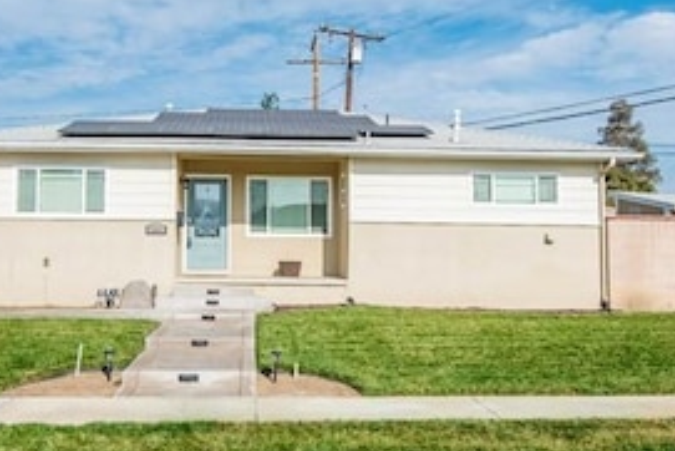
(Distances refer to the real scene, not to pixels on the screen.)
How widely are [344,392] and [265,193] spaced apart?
993cm

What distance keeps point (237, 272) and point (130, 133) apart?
383 cm

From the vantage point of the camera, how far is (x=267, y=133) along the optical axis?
18213 millimetres

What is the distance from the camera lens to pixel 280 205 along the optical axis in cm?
1897

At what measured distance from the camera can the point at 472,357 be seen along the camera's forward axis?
37.2ft

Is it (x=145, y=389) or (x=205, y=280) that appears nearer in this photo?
(x=145, y=389)

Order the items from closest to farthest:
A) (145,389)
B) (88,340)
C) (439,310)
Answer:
1. (145,389)
2. (88,340)
3. (439,310)

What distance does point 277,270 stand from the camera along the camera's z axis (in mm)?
18798

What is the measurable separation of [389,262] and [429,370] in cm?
722

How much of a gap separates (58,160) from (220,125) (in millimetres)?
3754

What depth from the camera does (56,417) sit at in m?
7.93

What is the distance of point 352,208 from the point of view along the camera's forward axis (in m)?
17.6

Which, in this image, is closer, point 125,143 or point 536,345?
point 536,345

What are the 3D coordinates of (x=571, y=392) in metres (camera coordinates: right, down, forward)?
(2.61, 1.87, 9.68)

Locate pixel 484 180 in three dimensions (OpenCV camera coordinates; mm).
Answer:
(3064, -947, 18028)

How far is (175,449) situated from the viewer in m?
6.75

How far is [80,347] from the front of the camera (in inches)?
418

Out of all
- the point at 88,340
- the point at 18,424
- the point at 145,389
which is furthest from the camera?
the point at 88,340

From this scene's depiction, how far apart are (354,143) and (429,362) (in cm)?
769

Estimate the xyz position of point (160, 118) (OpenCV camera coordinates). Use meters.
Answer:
(-4.26, -2.57, 19.95)

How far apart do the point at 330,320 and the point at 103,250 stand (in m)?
5.34

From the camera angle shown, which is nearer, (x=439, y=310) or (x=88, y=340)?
(x=88, y=340)

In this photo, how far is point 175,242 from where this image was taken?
17002mm
